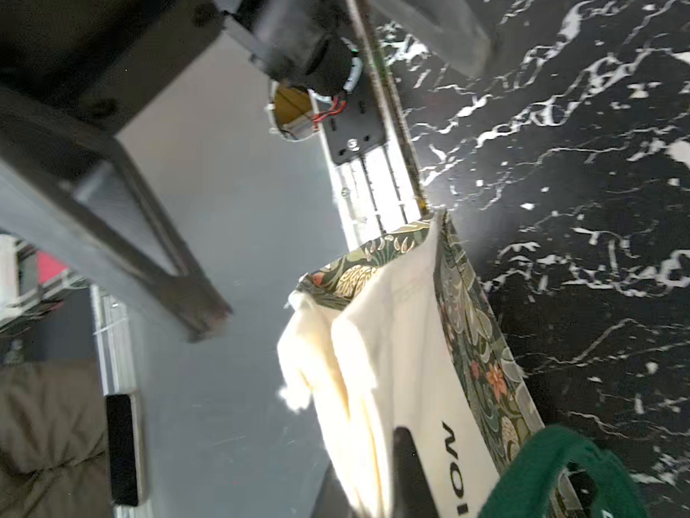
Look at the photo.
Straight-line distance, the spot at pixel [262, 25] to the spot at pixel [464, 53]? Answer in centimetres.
Approximately 29.0cm
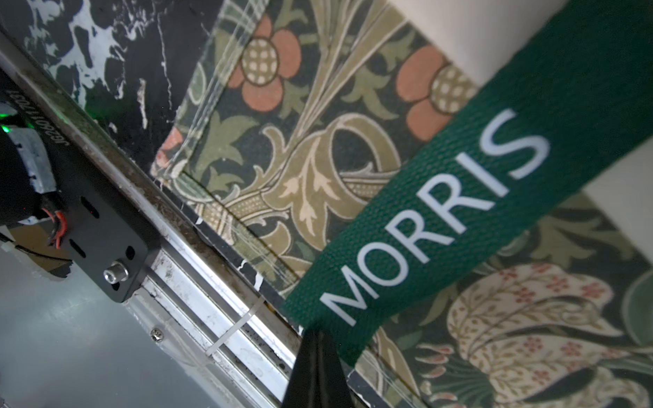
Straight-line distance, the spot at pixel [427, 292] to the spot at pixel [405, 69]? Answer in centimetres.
Approximately 8.1cm
